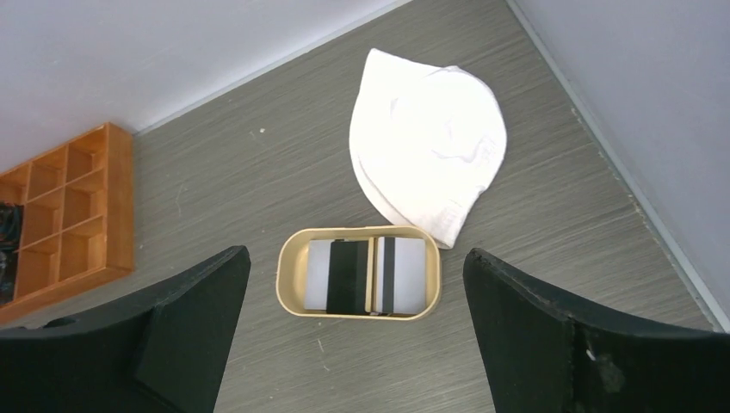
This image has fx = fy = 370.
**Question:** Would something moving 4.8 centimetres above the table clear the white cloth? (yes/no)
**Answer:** yes

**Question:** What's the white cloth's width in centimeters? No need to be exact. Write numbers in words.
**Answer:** nineteen centimetres

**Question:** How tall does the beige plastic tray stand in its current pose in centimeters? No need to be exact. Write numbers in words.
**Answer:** four centimetres

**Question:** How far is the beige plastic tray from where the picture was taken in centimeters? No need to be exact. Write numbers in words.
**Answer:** forty-six centimetres

